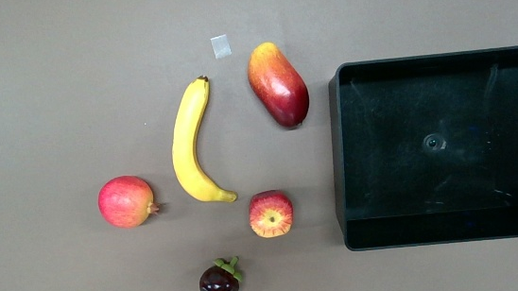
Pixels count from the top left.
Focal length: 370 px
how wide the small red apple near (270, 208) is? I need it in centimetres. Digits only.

6.1

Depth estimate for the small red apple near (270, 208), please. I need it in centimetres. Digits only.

51.5

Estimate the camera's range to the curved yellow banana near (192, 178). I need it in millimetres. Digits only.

538

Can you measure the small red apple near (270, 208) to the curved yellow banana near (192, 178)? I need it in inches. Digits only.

4.8

